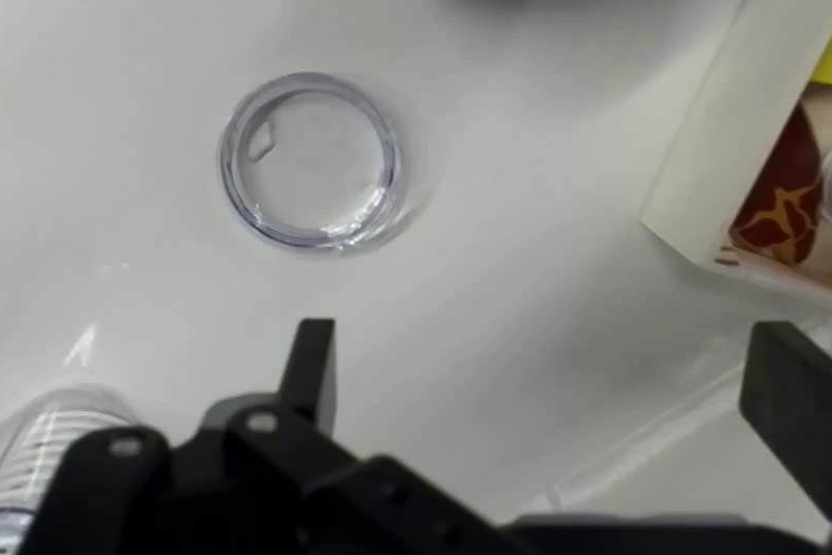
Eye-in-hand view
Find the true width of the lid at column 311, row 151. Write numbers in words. Three inches
